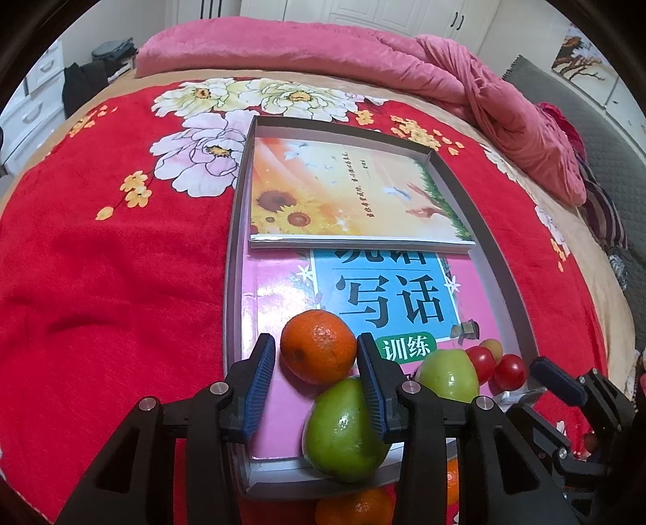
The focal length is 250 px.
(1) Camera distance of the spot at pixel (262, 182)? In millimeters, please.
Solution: ~190 millimeters.
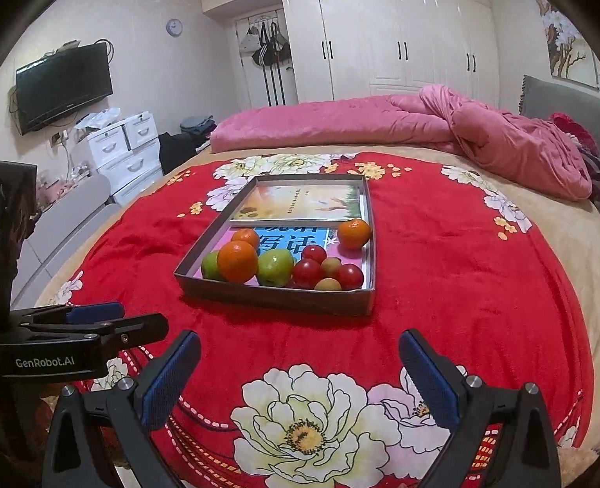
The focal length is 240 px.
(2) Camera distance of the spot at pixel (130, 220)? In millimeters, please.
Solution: ~455 millimeters.
